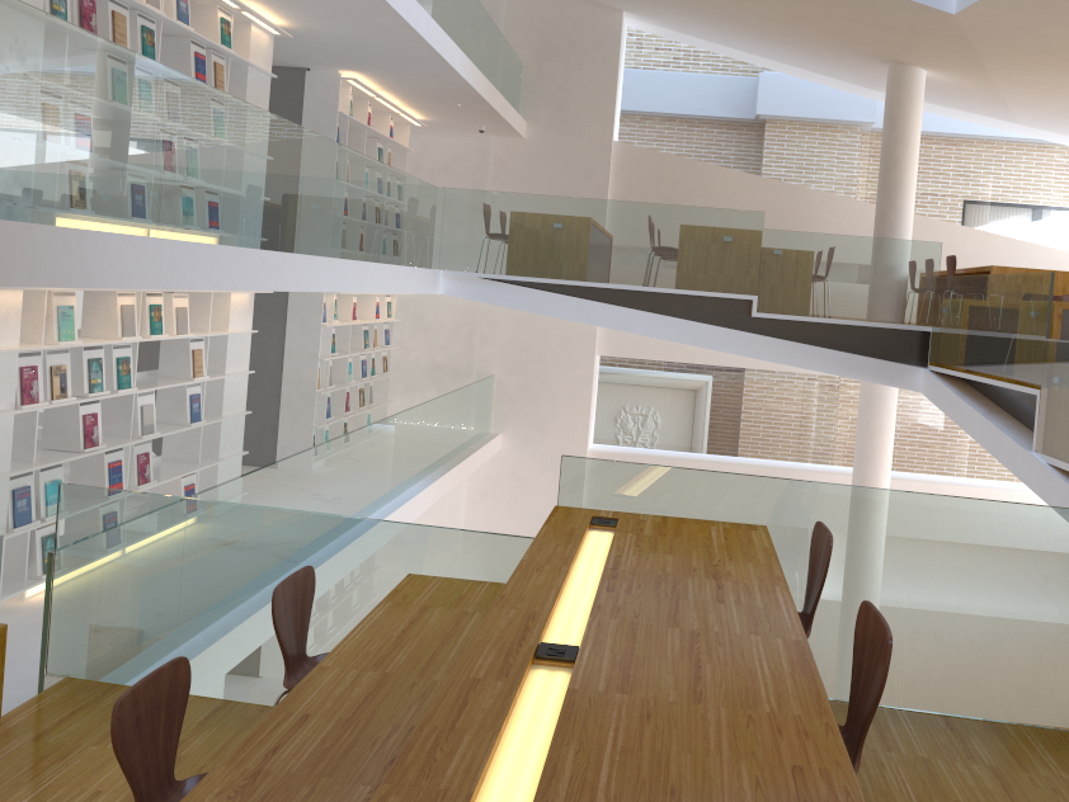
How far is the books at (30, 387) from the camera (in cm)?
605.4
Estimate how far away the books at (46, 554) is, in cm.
640.2
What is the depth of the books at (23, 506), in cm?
607.8
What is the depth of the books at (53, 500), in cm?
638.5
